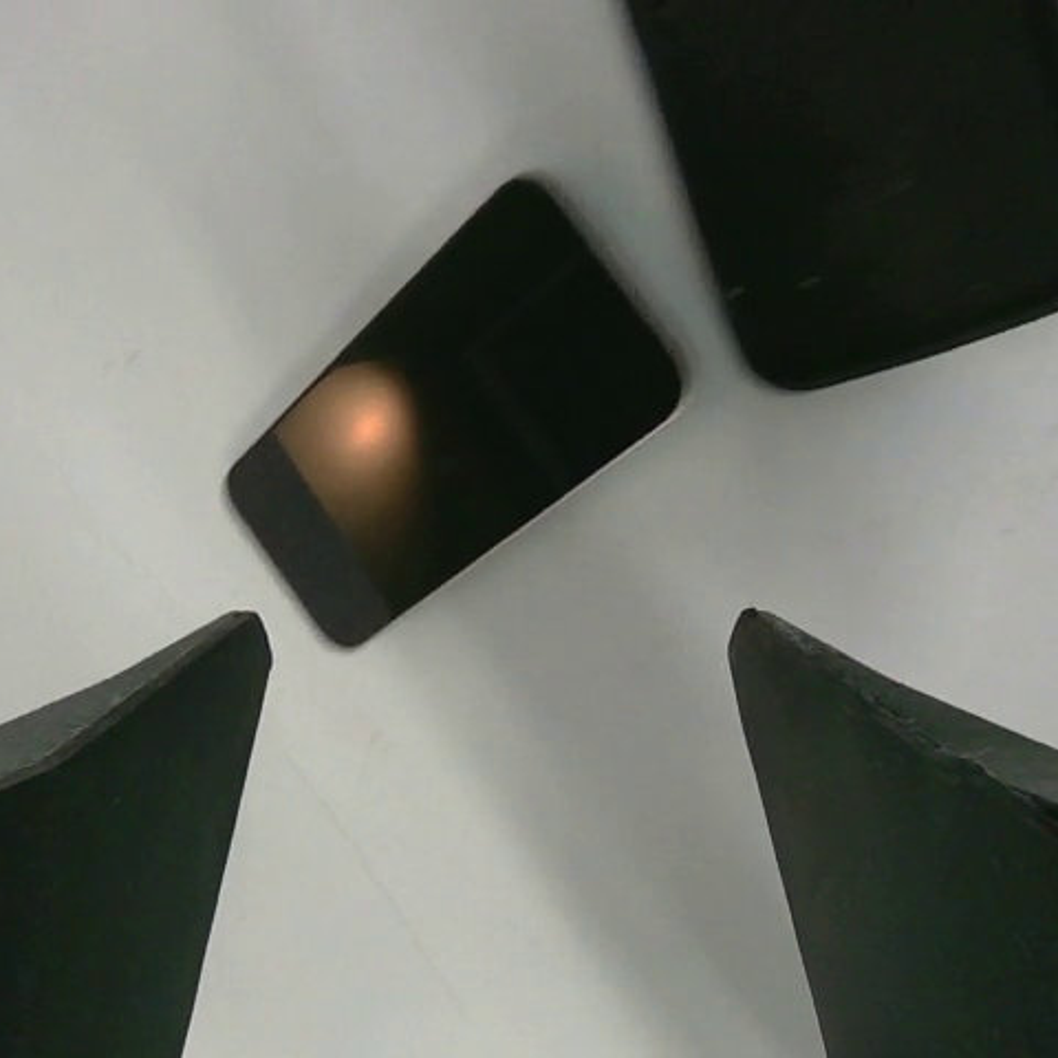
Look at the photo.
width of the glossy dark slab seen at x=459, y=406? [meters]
0.070 m.
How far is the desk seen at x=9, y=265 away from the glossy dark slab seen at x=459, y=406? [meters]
0.182 m.
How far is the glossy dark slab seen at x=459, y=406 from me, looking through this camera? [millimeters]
236 mm.
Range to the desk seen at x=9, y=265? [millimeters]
303 mm.
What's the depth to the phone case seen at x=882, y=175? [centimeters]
17.9 cm.
